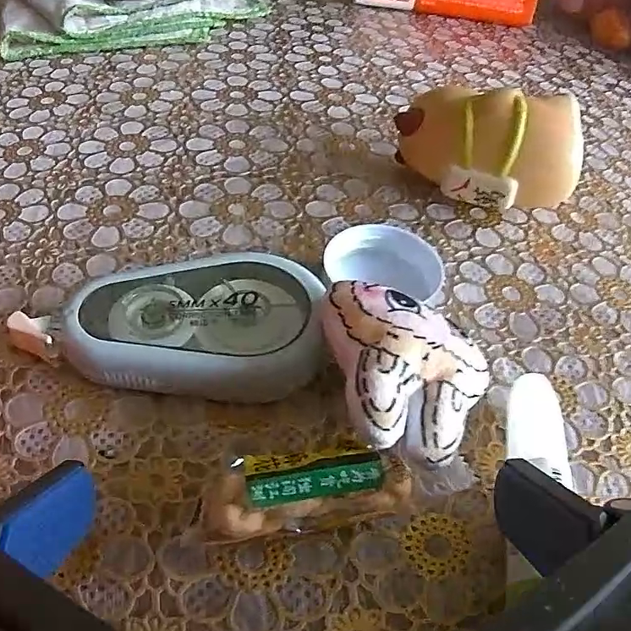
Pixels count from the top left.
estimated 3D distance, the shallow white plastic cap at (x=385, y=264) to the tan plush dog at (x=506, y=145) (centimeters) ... 7
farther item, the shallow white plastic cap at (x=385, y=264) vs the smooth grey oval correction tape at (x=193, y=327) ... shallow white plastic cap
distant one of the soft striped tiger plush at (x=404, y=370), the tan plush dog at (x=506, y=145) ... tan plush dog
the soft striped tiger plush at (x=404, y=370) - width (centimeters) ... 4
